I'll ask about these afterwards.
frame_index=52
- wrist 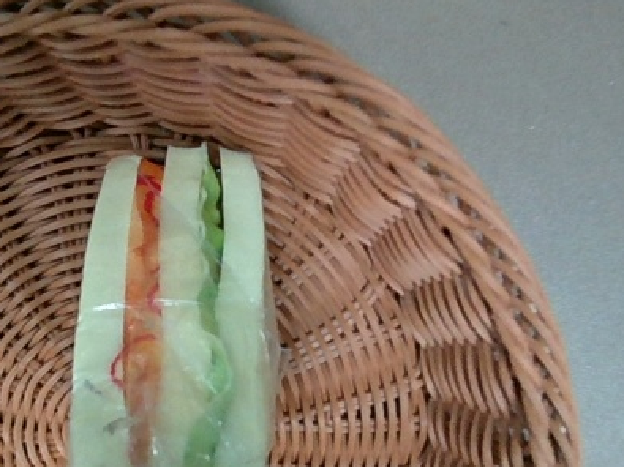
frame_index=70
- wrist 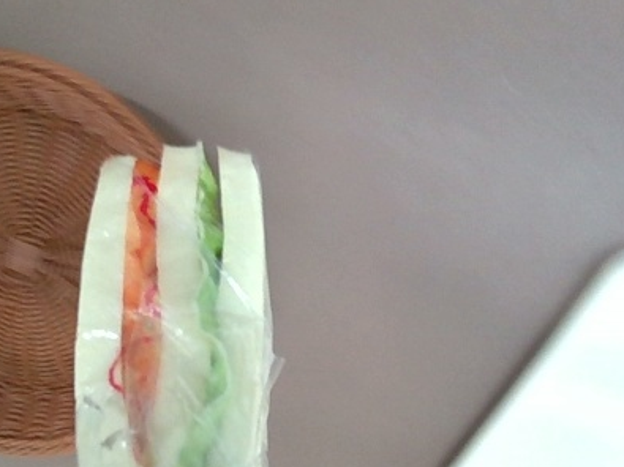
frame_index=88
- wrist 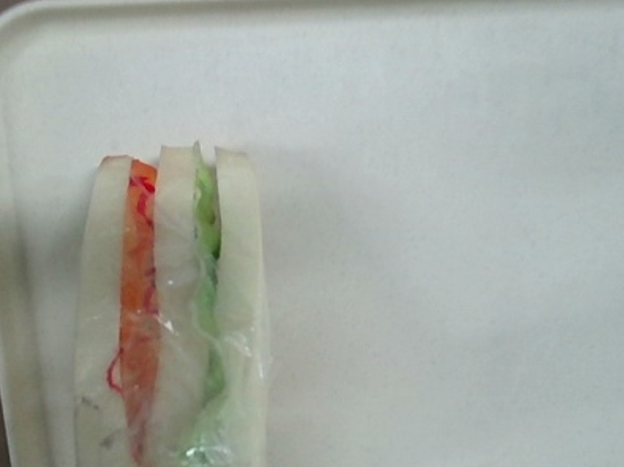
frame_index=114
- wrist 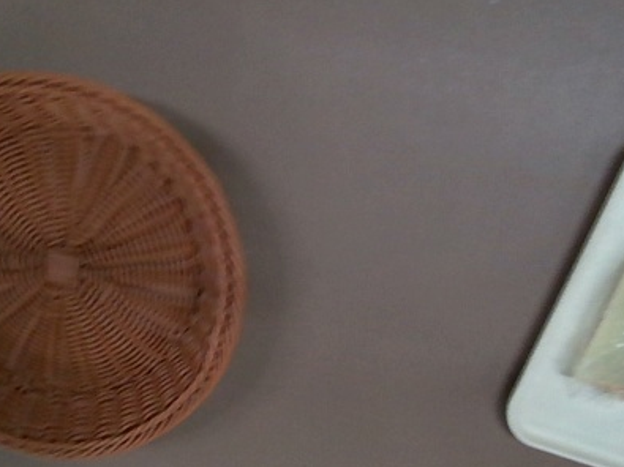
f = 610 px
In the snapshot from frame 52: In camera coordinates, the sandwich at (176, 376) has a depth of 144 millimeters.
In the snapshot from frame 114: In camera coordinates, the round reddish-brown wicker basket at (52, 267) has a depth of 468 millimeters.
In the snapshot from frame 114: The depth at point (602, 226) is 479 millimeters.
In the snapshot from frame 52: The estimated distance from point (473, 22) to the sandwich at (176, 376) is 153 millimeters.
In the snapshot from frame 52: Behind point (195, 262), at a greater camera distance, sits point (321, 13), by 52 millimeters.
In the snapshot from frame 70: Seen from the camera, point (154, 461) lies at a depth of 114 millimeters.
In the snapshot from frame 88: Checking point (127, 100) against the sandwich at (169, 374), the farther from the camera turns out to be point (127, 100).
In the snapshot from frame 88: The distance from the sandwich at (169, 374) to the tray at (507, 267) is 161 millimeters.
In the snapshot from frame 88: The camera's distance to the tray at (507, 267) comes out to 245 millimeters.
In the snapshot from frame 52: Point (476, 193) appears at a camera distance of 168 millimeters.
